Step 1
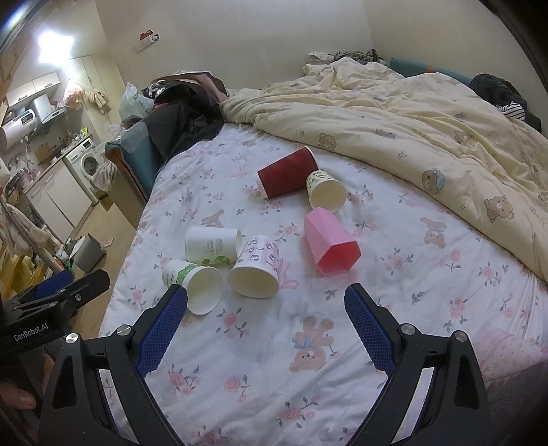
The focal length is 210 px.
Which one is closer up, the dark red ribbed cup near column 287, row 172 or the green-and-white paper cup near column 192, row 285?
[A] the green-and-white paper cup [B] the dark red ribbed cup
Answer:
A
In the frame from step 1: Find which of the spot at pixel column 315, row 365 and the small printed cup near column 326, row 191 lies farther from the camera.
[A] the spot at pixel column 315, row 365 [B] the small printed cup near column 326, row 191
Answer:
B
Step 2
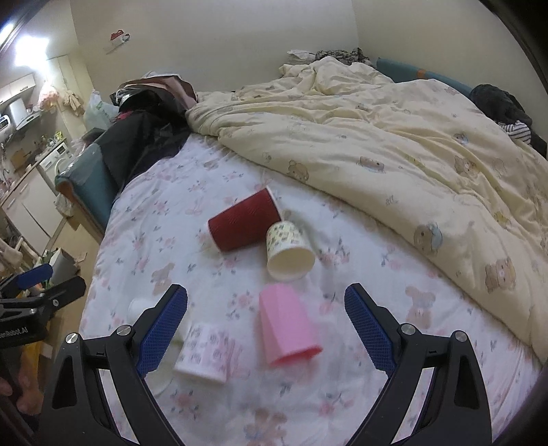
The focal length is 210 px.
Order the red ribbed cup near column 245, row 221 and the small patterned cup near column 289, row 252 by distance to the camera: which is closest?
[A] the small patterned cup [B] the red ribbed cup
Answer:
A
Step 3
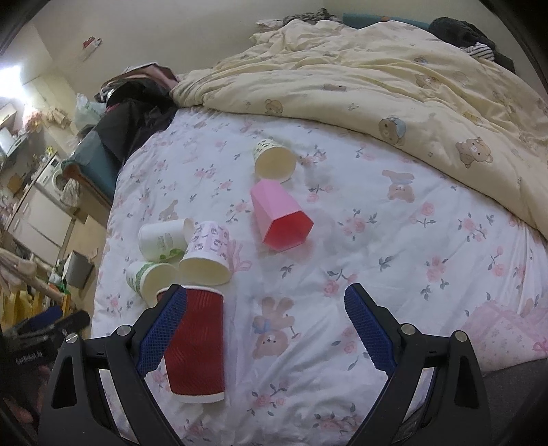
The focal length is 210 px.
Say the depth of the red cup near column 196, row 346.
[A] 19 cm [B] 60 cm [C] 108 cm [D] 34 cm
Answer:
A
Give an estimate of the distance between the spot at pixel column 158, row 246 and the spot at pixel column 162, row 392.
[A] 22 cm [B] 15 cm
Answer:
A
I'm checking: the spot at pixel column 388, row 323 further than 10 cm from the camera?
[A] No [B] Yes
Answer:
A
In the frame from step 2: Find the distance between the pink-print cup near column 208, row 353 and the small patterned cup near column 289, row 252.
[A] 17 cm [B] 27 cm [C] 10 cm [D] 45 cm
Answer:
A
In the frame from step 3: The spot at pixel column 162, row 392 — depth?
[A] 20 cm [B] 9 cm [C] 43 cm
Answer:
A
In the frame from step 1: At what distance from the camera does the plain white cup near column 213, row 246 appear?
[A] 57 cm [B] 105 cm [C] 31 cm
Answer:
C
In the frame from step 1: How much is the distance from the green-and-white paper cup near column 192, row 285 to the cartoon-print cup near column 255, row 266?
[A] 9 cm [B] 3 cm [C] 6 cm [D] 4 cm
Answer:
A
